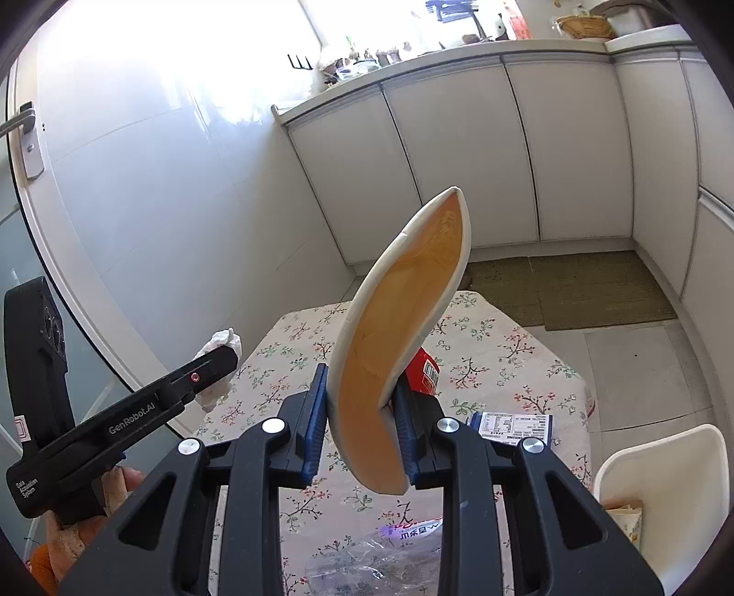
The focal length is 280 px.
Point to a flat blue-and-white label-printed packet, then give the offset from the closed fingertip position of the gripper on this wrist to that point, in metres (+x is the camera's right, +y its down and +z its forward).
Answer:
[514,424], offset (0.163, 0.094, 0.123)

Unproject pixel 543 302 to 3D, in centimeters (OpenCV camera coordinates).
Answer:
(54.8, -0.4, 72.6)

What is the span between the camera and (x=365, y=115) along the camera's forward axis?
30.57 inches

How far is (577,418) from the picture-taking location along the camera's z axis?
232 millimetres

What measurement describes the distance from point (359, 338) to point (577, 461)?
0.944 ft

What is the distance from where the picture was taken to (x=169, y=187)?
0.527 metres

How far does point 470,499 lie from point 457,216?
0.298ft

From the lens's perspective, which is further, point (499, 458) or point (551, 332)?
point (551, 332)

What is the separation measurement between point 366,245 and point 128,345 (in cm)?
91.7

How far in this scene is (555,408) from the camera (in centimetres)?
25.6

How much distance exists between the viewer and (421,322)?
99 millimetres

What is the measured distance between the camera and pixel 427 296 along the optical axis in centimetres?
9.9

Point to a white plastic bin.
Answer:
(665, 495)

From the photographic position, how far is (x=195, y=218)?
0.605 metres

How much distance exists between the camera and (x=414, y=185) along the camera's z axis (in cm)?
88.6

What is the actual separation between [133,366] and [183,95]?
71.1 centimetres

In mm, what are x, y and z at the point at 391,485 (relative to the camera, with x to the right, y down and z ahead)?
(14, 82, 108)

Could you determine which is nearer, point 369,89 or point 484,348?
point 484,348

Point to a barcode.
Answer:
(428, 372)

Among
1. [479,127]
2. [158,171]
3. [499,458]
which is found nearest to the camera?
[499,458]
